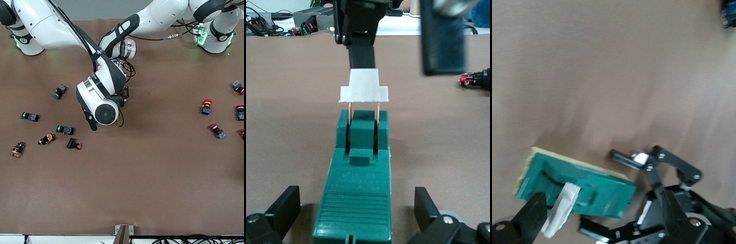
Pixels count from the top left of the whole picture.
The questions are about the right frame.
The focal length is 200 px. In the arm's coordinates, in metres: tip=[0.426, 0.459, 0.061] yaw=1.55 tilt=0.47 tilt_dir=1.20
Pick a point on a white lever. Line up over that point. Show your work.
White lever: pixel (560, 209)
Going straight down, the gripper lands at: (590, 174)
Error right in the picture ≈ -0.037 m
Error up in the picture ≈ 0.000 m
Picture right, in the arm's axes = (cos(yaw), sin(yaw)) = (cos(1.55), sin(1.55)) = (0.021, 1.000)
Picture up, in the arm's axes = (-sin(yaw), cos(yaw)) = (-1.000, 0.021)
Move = error right × picture right + error up × picture up = -0.037 × (0.021, 1.000) + 0.000 × (-1.000, 0.021) = (-0.001, -0.037) m
New position = tip + move = (0.426, 0.459) + (-0.001, -0.037) = (0.425, 0.422) m
Distance to move = √((-0.001)² + (-0.037)²) = 0.037 m
Already lined up (within 0.02 m)? 0.037 ≥ 0.02, so no
